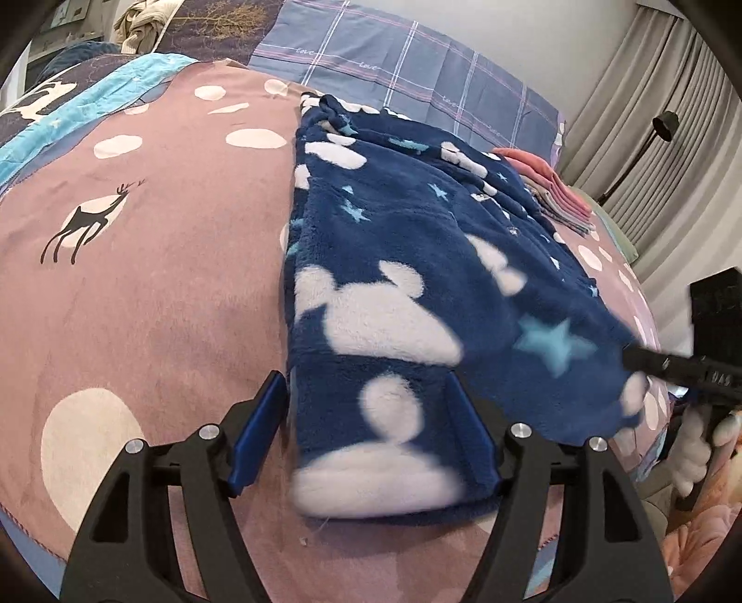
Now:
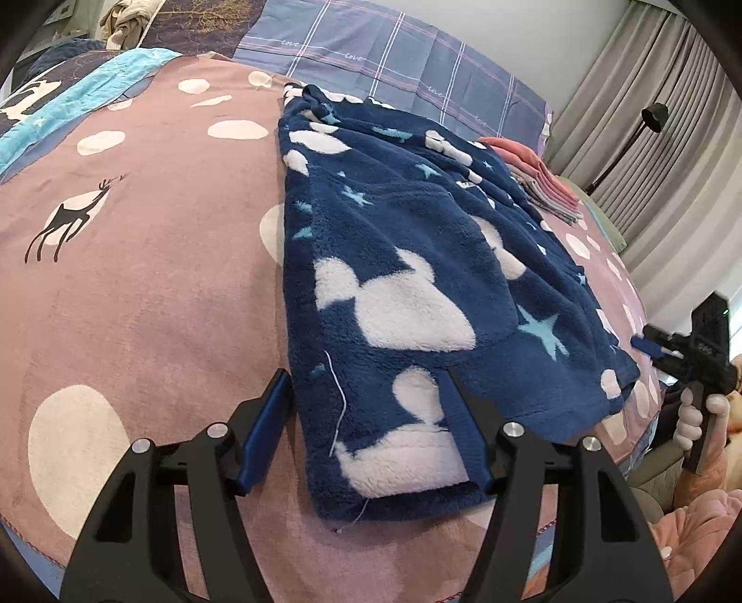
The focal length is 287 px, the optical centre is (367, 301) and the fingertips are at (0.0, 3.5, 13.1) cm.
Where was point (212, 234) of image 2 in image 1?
[232, 243]
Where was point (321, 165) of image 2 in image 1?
[328, 178]
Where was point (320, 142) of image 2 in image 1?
[335, 154]
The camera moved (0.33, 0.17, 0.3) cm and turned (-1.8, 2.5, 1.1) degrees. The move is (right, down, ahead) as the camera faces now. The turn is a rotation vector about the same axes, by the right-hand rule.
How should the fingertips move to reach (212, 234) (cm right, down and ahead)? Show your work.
Match in image 1: (232, 243)
Lens distortion: too large to triangulate
Depth by eye: about 14.6 cm
Right of the camera: about -9.0 cm
Down from the camera: about -3.9 cm
From the fingertips = (right, down, depth) - fingertips = (-9.0, -3.9, 14.6) - (0.0, 3.5, 13.1) = (-9.0, -7.4, 1.5) cm
Would the fingertips close on that exact spot? no
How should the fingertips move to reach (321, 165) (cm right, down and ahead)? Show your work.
Match in image 1: (328, 178)
Lens distortion: small
Corrected for the turn = (328, 178) rotated by (1.8, -2.5, -1.1) degrees = (312, 167)
Shift in x = 312 - 321 = -9 px, too small to triangulate
Depth by eye: about 20.4 cm
Right of the camera: about -3.7 cm
Down from the camera: about -10.6 cm
From the fingertips = (right, down, depth) - fingertips = (-3.7, -10.6, 20.4) - (0.0, 3.5, 13.1) = (-3.7, -14.1, 7.3) cm
Would the fingertips close on that exact spot? no
